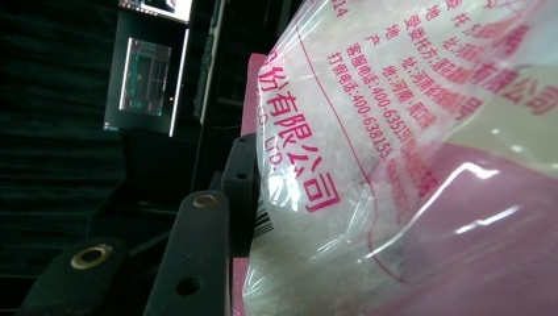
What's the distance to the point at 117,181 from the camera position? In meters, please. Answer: 1.885
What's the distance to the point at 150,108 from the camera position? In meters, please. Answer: 1.484
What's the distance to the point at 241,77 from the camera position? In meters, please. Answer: 1.560
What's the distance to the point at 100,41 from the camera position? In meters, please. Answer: 1.671
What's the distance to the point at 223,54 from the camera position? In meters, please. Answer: 1.084
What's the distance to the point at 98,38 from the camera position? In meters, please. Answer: 1.666
